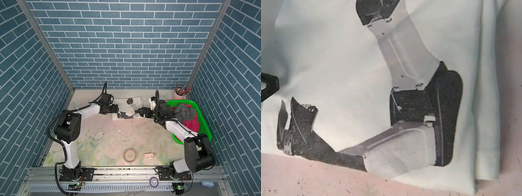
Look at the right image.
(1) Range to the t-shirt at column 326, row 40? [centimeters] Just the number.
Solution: 31.8
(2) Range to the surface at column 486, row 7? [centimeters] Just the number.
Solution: 24.8
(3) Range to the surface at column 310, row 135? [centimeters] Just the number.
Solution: 28.7
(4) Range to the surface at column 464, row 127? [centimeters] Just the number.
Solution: 22.7
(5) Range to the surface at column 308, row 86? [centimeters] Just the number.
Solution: 30.8
